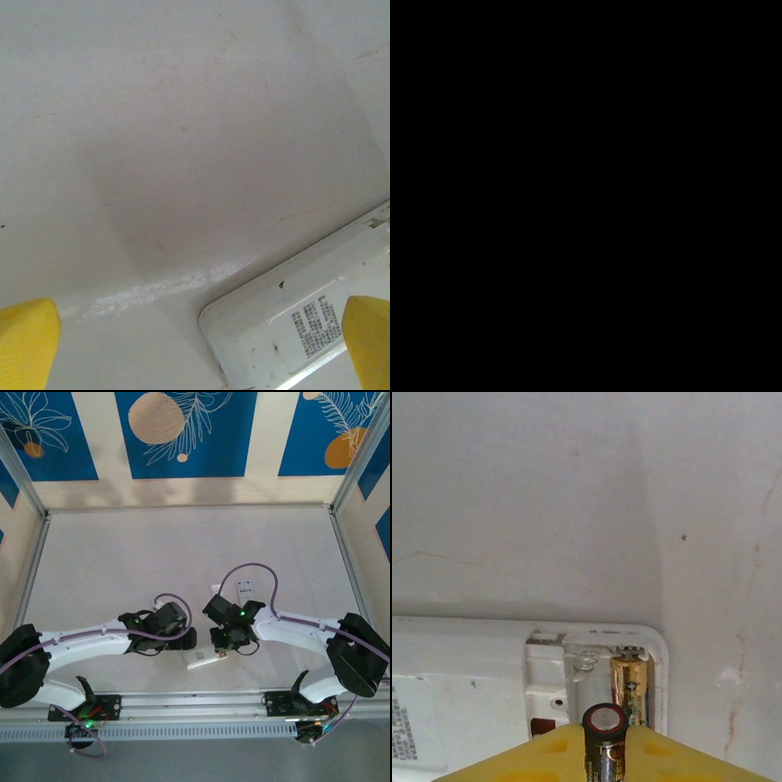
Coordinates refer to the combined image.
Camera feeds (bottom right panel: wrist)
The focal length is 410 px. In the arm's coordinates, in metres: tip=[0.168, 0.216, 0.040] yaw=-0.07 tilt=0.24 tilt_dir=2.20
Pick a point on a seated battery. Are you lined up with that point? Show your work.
Seated battery: pixel (630, 689)
Going straight down, the gripper lands at: (608, 746)
Gap right in the picture ≈ 0.004 m
Gap up in the picture ≈ 0.007 m
Picture right, in the arm's axes = (cos(yaw), sin(yaw)) = (cos(-0.07), sin(-0.07)) = (0.998, -0.070)
Picture up, in the arm's axes = (-sin(yaw), cos(yaw)) = (0.070, 0.998)
Move = gap right · picture right + gap up · picture up = 0.004 · (0.998, -0.070) + 0.007 · (0.070, 0.998) = (0.004, 0.007) m
Target = tip + move = (0.168, 0.216) + (0.004, 0.007) = (0.172, 0.223) m
Length of the move = √(0.004² + 0.007²) = 0.008 m
Lined up (within 0.02 m)? 0.008 < 0.02, so yes
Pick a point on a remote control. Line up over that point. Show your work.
Remote control: pixel (427, 694)
Going straight down, the gripper lands at: (608, 746)
Gap right in the picture ≈ -0.051 m
Gap up in the picture ≈ 0.003 m
Picture right, in the arm's axes = (cos(yaw), sin(yaw)) = (cos(-0.07), sin(-0.07)) = (0.998, -0.070)
Picture up, in the arm's axes = (-sin(yaw), cos(yaw)) = (0.070, 0.998)
Move = gap right · picture right + gap up · picture up = -0.051 · (0.998, -0.070) + 0.003 · (0.070, 0.998) = (-0.051, 0.007) m
Target = tip + move = (0.168, 0.216) + (-0.051, 0.007) = (0.117, 0.223) m
Length of the move = √((-0.051)² + 0.007²) = 0.051 m
Lined up before moving (within 0.02 m)? 0.051 ≥ 0.02, so no
